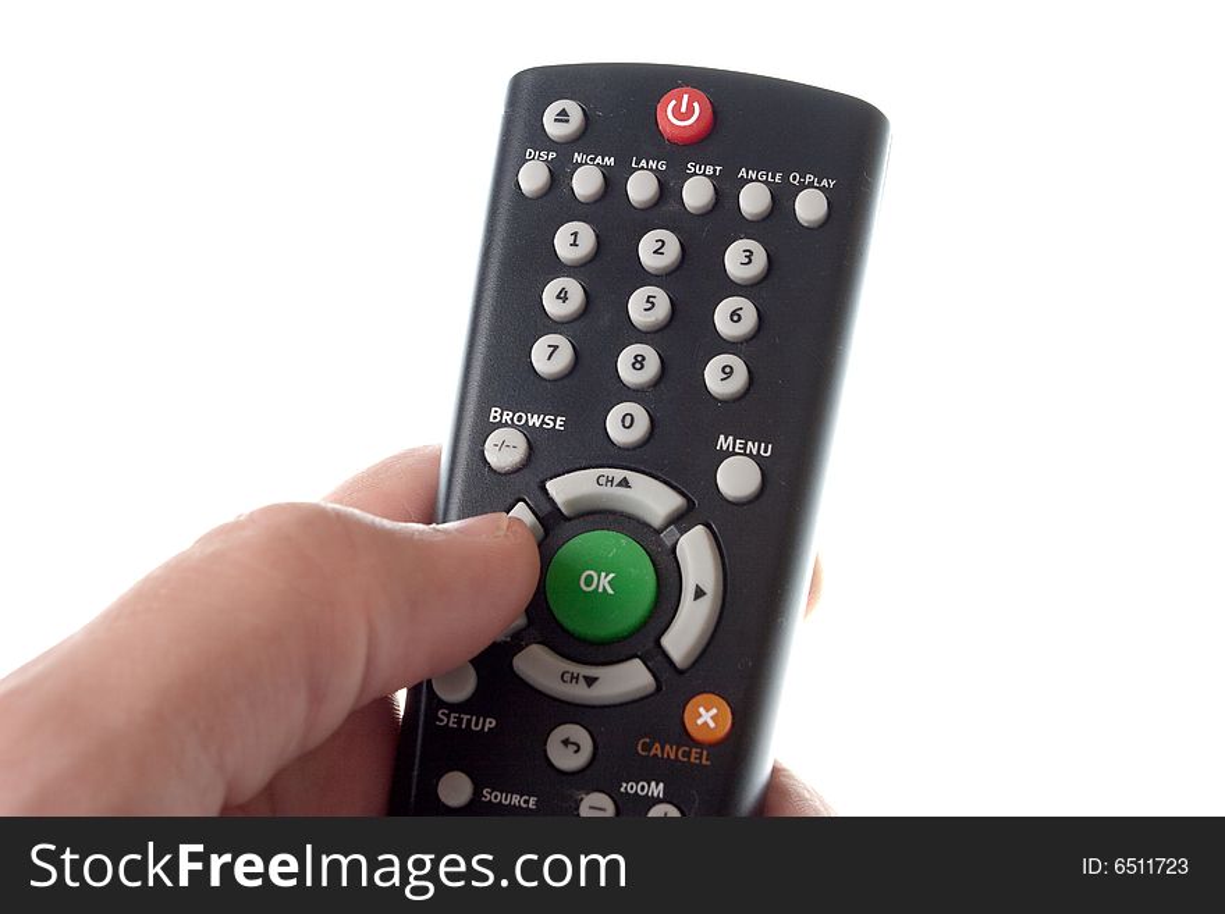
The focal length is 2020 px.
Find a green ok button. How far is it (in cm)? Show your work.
Position in the image: (602, 586)
Edge pixels: (583, 533), (618, 640)
Apparent span = sqrt((618 - 583)^2 + (640 - 533)^2) = 113 px
Actual span ≈ 1.5 cm
Distance from the camera = focal length * actual span / apparent span = 2020 * 1.5 / 113 = 26.8 cm
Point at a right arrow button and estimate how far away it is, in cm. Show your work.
Position in the image: (695, 597)
Edge pixels: (684, 669), (706, 527)
Apparent span = sqrt((706 - 684)^2 + (669 - 527)^2) = 144 px
Actual span ≈ 1.9 cm
Distance from the camera = focal length * actual span / apparent span = 2020 * 1.9 / 144 = 26.7 cm
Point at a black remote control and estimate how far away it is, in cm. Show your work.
Position in the image: (646, 431)
Edge pixels: (579, 810), (713, 70)
Apparent span = sqrt((713 - 579)^2 + (810 - 70)^2) = 752 px
Actual span ≈ 10.4 cm
Distance from the camera = focal length * actual span / apparent span = 2020 * 10.4 / 752 = 27.9 cm
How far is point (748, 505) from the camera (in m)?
0.275
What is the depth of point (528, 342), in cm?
28.6
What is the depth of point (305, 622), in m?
0.242
